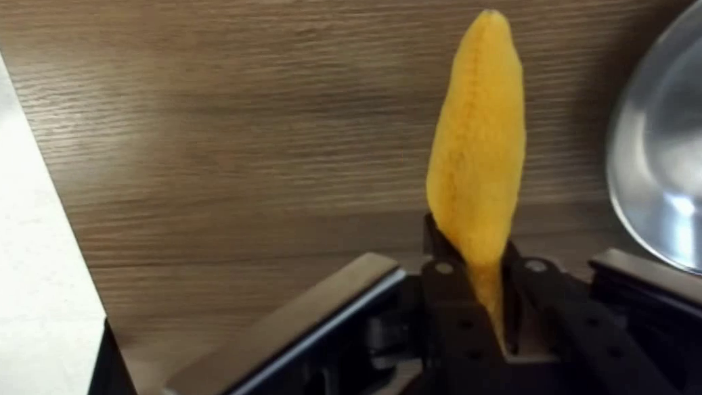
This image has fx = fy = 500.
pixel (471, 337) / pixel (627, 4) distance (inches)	6
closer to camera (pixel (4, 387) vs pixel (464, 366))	pixel (464, 366)
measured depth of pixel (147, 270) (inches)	11
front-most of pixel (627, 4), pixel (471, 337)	pixel (471, 337)
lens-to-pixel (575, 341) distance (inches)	4
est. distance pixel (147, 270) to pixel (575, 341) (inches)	9
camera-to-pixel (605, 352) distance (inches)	3
